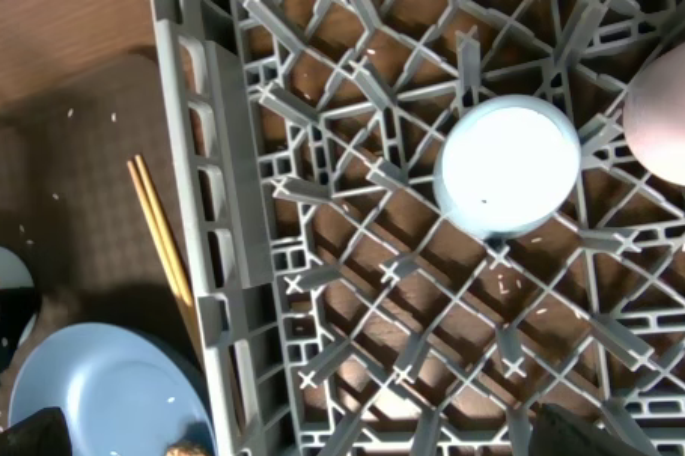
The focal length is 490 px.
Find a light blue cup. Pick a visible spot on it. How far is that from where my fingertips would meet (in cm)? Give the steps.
Where the fingertips would meet: pixel (302, 447), depth ≈ 9.5 cm
Light blue cup: pixel (508, 163), depth ≈ 21.0 cm
Ahead = object depth - fingertip depth = 21.0 - 9.5 = 11.5 cm
Right of the fingertips ≈ 8.8 cm
Down from the fingertips ≈ -8.0 cm
Distance = √(ahead² + right² + down²) = √(11.5² + 8.8² + (-8.0)²) = 16.5 cm
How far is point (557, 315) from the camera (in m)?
0.303
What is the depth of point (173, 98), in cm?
27.5
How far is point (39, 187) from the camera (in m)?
0.438
